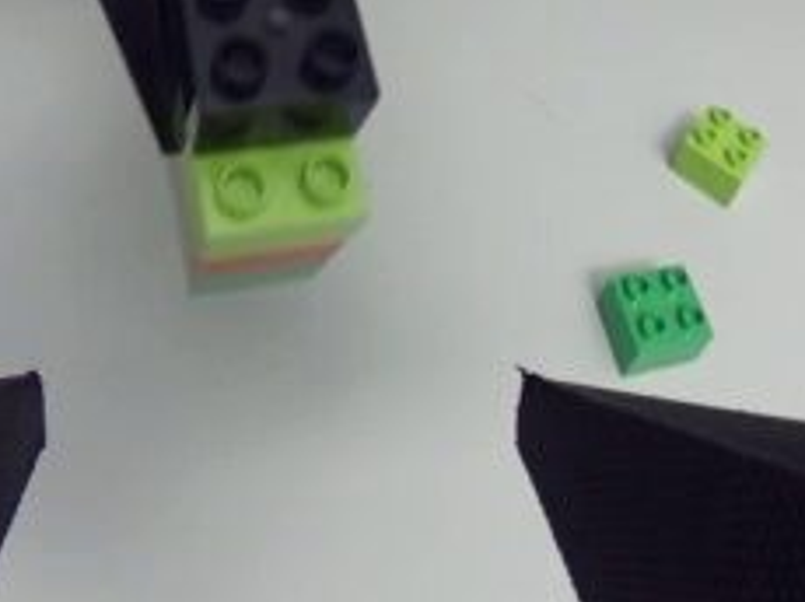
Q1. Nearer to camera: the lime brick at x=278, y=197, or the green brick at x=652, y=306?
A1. lime brick

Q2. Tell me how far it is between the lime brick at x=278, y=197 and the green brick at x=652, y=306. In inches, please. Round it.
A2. 7

